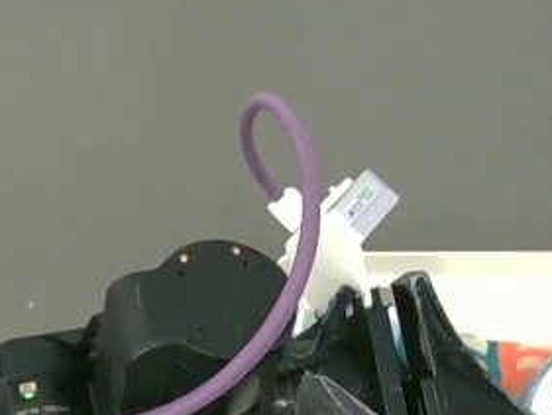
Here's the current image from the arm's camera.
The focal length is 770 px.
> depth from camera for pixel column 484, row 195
~61.0 centimeters
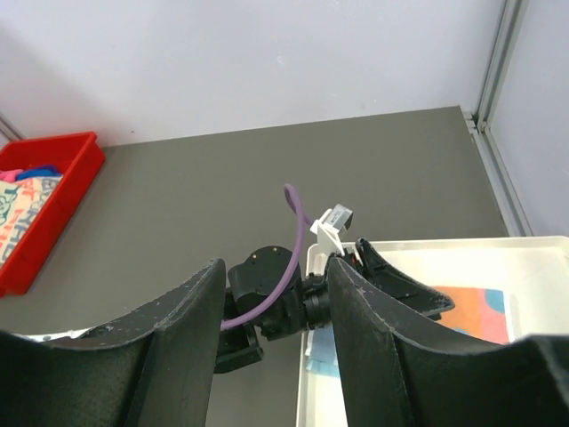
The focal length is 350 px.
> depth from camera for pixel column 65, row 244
~76.2 centimeters
